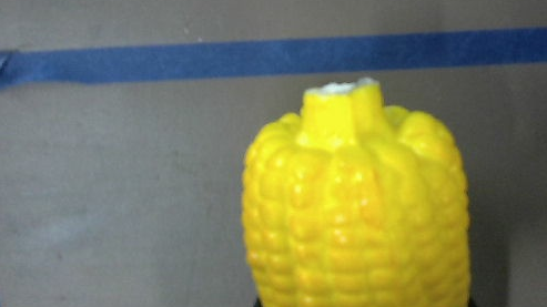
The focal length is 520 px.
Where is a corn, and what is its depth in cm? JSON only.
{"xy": [355, 201], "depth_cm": 9.8}
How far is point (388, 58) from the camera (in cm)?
14.5
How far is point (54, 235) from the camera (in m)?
0.16
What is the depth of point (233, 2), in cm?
14.1
